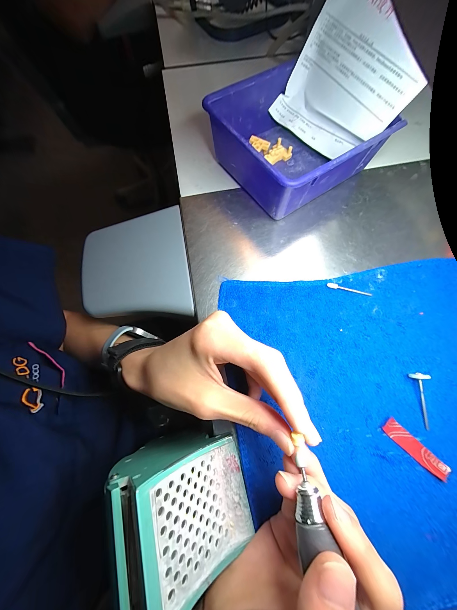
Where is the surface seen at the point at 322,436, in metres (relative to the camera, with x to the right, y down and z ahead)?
(0.083, 0.116, 0.191)

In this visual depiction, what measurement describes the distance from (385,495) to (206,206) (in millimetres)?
340

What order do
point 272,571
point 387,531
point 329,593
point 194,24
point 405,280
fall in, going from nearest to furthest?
point 329,593
point 272,571
point 387,531
point 405,280
point 194,24

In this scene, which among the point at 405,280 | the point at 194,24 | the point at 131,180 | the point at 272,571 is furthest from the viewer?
the point at 131,180

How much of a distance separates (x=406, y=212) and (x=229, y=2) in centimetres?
50.3

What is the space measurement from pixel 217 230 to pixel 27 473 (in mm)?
283

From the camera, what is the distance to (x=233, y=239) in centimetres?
26.1

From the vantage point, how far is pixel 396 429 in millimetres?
190

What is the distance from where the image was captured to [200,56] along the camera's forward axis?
390 millimetres

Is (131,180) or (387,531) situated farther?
(131,180)

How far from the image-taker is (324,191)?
0.887 feet

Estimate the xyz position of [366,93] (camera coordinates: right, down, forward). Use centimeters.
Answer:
(15.0, -22.8, 23.4)

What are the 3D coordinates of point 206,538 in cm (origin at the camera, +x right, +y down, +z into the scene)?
(-1.6, 16.6, 15.4)

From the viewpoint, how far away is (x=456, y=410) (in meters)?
0.20

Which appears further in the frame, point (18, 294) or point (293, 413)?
point (18, 294)

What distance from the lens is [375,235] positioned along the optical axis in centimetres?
25.8

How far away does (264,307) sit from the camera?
23.1 centimetres

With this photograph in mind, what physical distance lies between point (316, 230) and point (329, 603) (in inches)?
11.06

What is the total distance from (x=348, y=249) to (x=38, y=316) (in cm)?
39.0

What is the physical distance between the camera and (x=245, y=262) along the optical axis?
25.1 cm

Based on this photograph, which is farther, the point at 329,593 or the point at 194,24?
the point at 194,24

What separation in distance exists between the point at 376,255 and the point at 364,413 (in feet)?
0.56

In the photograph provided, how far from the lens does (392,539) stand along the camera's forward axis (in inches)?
6.60
